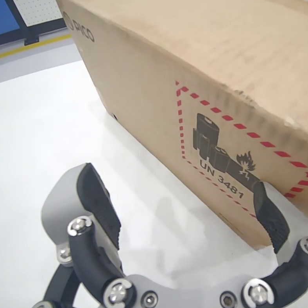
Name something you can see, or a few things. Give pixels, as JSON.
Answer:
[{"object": "printed side wall", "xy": [226, 142]}]

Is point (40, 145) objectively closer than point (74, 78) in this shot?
Yes

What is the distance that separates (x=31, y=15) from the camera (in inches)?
74.40

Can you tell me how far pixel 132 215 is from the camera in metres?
0.219

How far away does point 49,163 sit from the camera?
28.7 cm

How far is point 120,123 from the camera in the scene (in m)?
0.301

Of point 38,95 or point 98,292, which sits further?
point 38,95

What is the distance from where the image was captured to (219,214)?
19.5 centimetres

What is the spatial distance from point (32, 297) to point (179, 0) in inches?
11.40

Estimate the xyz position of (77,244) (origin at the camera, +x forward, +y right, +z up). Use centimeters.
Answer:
(7.7, -3.1, -3.6)

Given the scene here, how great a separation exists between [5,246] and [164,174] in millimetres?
197

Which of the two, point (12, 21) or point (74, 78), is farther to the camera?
point (12, 21)

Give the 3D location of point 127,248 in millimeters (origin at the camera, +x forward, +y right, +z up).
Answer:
(198, -29, -100)

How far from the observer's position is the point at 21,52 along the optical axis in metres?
1.900

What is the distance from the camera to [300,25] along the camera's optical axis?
0.105 metres

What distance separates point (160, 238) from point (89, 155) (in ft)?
0.515

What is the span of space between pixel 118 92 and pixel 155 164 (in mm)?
98

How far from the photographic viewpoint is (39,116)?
348mm
